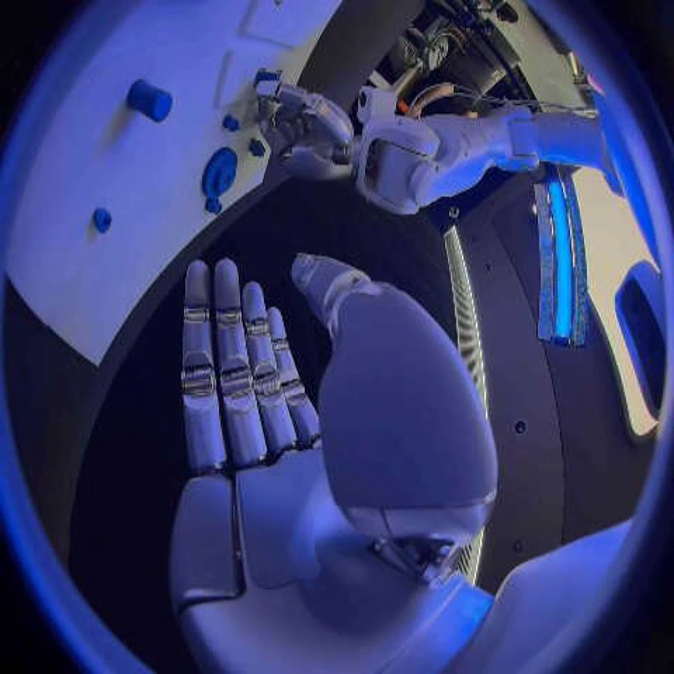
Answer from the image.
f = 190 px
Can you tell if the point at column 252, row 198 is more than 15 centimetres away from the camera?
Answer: Yep.
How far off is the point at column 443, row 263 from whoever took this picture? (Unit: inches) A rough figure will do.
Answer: 83 inches.
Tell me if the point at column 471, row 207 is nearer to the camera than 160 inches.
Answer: Yep.
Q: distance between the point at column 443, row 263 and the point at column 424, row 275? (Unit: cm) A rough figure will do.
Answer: 75 centimetres.
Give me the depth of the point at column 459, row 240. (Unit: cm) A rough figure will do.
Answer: 221 centimetres.
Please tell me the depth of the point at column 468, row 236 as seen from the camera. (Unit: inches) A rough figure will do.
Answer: 82 inches.
